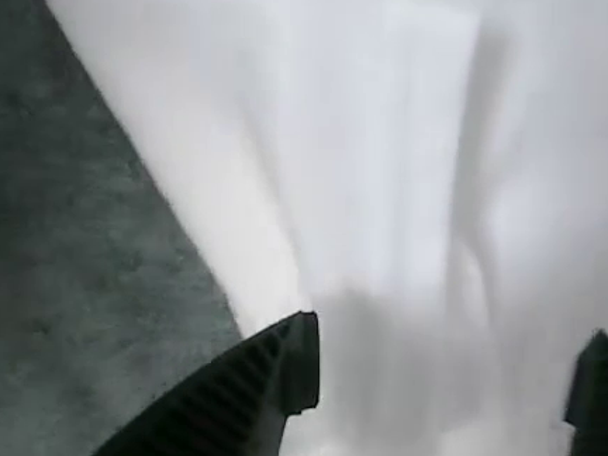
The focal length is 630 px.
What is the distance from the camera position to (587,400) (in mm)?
99

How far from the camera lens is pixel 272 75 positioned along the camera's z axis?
0.152 m

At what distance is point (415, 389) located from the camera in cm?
16.9

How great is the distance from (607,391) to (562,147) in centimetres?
7.1

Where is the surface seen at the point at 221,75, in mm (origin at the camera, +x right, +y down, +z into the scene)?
(-19, -36, 153)

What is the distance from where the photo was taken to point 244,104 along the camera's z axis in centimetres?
15.5

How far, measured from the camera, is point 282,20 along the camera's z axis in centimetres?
14.7

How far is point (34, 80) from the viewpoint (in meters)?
0.156

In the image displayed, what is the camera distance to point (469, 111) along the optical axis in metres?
0.150

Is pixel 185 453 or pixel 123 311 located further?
pixel 123 311

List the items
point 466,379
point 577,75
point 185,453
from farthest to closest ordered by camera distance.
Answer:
point 466,379 > point 577,75 > point 185,453

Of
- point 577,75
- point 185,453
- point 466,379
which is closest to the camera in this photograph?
point 185,453

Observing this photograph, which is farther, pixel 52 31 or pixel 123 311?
pixel 123 311

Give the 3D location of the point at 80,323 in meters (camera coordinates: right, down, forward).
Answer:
(-0.061, 0.026, 0.180)

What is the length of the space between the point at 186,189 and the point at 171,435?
0.265 feet

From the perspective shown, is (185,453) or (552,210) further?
(552,210)

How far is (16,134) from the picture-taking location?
0.529 ft

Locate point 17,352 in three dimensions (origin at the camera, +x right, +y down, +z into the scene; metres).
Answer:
(-0.079, 0.035, 0.185)

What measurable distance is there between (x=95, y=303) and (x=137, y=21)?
76 mm

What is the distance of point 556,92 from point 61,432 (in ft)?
0.551

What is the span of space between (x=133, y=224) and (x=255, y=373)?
0.073 meters

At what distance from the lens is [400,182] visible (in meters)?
0.158
